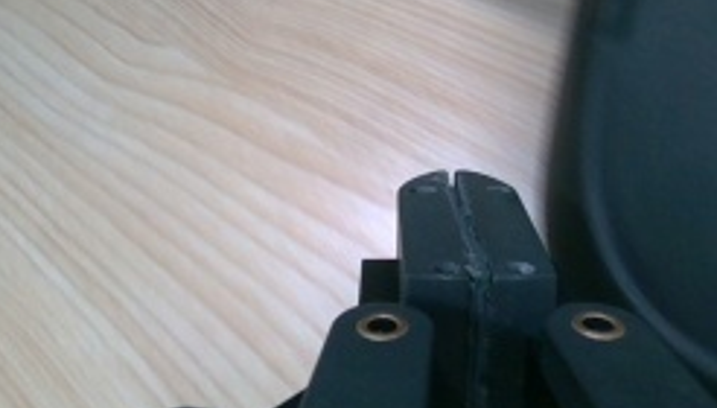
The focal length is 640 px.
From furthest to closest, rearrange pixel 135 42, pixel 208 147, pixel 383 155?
pixel 135 42 > pixel 208 147 > pixel 383 155

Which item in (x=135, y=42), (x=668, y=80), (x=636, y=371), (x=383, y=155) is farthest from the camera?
(x=135, y=42)

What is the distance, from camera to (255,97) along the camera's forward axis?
0.651 feet

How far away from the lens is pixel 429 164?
16.9 centimetres

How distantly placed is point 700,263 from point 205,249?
0.407ft

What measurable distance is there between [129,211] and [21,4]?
12.4 cm

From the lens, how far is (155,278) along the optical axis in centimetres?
17.9

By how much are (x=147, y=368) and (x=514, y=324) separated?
4.72 inches

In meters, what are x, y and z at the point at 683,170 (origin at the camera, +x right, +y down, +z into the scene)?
(0.066, -0.007, 0.124)

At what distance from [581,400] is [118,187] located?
0.554 feet

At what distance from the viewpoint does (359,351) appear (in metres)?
0.068

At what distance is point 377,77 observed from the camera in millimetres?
188

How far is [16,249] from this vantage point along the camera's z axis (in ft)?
0.654

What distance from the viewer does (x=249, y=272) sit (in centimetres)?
17.1

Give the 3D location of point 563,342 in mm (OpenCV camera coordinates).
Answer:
(22, 15, 67)

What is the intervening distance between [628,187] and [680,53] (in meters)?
0.045

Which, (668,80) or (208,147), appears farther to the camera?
(208,147)

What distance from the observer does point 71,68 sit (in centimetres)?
23.1

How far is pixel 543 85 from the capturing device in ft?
0.554

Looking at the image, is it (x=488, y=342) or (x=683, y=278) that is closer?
(x=488, y=342)

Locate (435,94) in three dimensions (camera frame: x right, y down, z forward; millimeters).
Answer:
(22, -31, 179)

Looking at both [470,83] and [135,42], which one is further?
[135,42]
